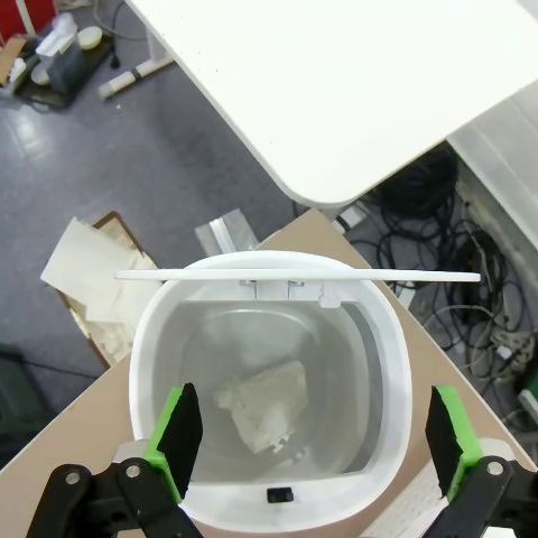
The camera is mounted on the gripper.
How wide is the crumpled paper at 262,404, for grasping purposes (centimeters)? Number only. 5.9
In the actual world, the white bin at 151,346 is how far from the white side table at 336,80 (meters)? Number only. 0.344
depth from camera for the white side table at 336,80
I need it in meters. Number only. 0.399
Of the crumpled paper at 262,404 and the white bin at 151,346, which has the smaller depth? white bin
